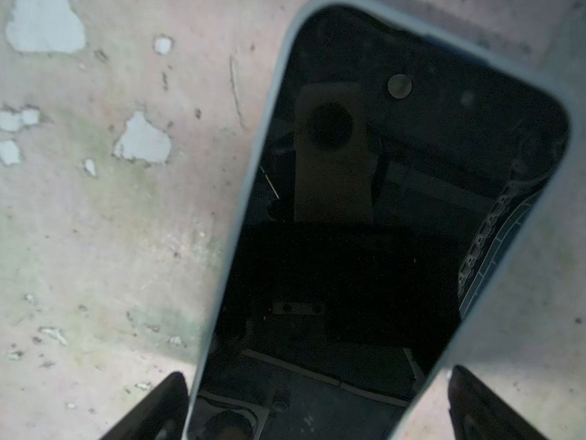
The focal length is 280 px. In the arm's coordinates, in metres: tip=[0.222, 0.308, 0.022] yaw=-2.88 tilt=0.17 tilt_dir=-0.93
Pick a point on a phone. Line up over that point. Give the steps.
Phone: at (412, 142)
Where the gripper would land: (312, 367)
Gap right in the picture ≈ 0.028 m
Gap up in the picture ≈ 0.074 m
Picture right, in the arm's axes = (cos(yaw), sin(yaw)) = (cos(-2.88), sin(-2.88)) = (-0.966, -0.259)
Picture up, in the arm's axes = (-sin(yaw), cos(yaw)) = (0.259, -0.966)
Move = gap right · picture right + gap up · picture up = 0.028 · (-0.966, -0.259) + 0.074 · (0.259, -0.966) = (-0.008, -0.079) m
New position = tip + move = (0.222, 0.308) + (-0.008, -0.079) = (0.214, 0.229) m
Length of the move = √((-0.008)² + (-0.079)²) = 0.079 m
Lined up already (within 0.02 m)? 0.079 ≥ 0.02, so no
